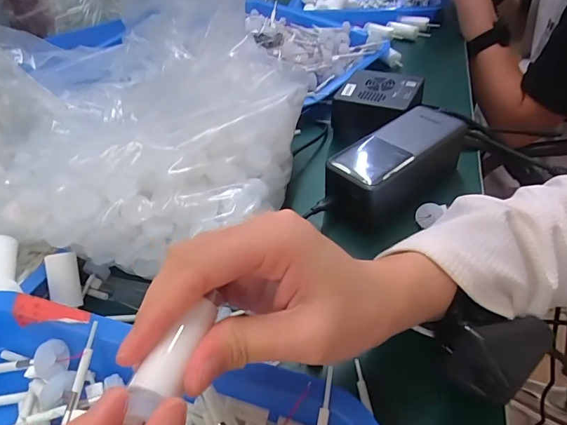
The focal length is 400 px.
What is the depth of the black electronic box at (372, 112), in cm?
43.0
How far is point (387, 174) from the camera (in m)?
0.33
